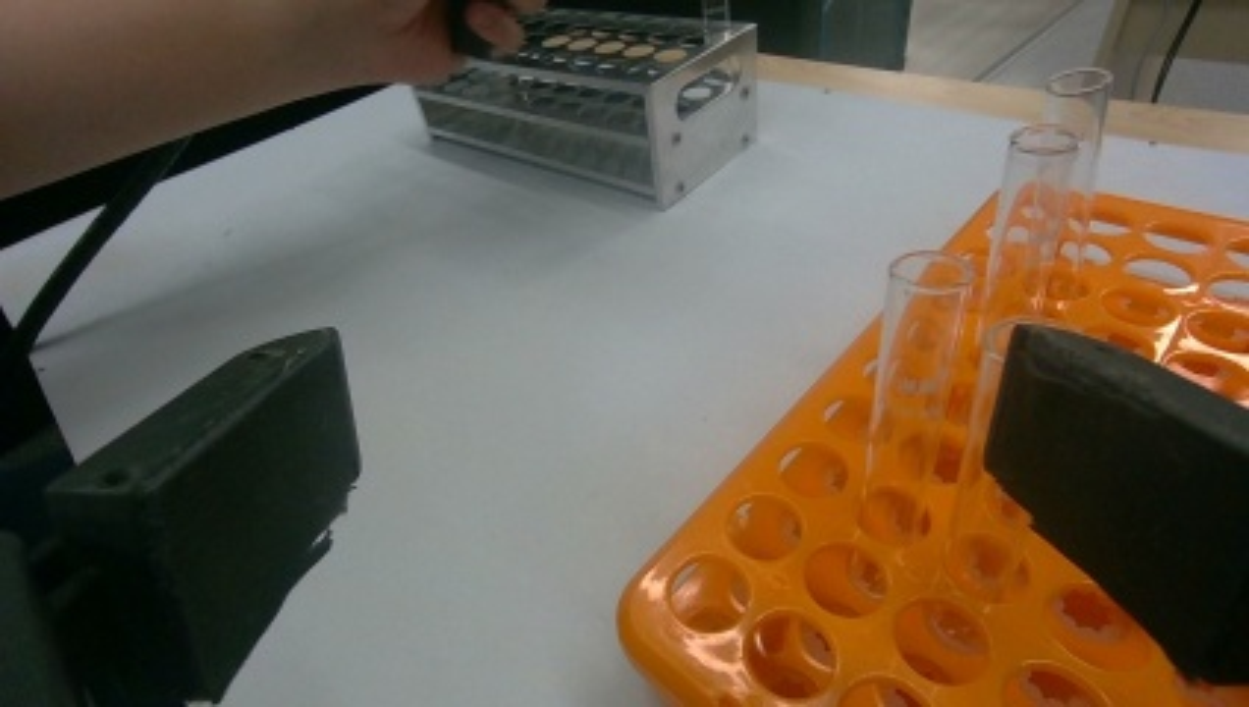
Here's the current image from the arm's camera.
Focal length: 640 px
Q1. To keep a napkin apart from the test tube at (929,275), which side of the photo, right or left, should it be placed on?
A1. Left

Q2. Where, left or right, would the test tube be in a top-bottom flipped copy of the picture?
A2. Right

